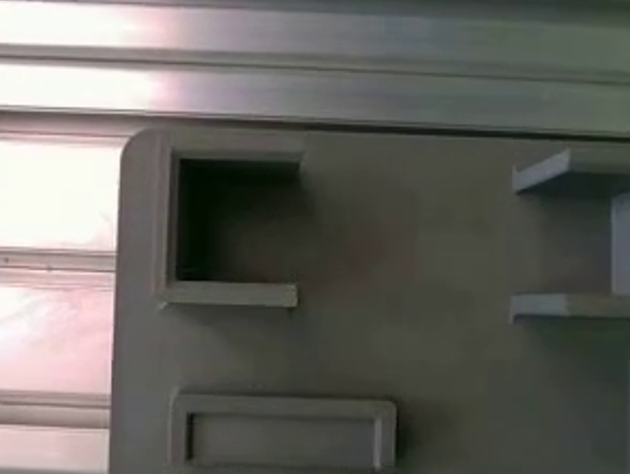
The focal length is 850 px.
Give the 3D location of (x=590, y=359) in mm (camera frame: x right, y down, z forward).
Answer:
(74, 33, 237)

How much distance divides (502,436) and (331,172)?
0.085 meters

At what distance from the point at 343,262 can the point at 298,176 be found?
0.086ft

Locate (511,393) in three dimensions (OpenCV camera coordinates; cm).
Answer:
(5.3, 4.3, 23.4)

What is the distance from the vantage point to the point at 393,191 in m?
0.235

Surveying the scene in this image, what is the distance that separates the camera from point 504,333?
0.235 m

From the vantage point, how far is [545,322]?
0.236 meters

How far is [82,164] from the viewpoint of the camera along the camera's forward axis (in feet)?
0.773

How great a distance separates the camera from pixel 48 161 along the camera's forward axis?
23.5 cm

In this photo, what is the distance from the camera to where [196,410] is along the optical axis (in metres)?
0.215

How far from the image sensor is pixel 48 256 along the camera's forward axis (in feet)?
0.775

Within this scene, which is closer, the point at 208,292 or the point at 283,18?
the point at 208,292

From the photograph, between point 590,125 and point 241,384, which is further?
point 590,125

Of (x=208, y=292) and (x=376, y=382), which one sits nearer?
(x=208, y=292)

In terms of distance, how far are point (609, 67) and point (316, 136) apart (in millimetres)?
87

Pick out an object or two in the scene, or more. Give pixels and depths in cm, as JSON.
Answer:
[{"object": "grey holder tray", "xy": [485, 410], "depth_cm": 23.3}]

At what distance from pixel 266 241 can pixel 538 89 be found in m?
0.089

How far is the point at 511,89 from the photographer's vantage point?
24.7 centimetres
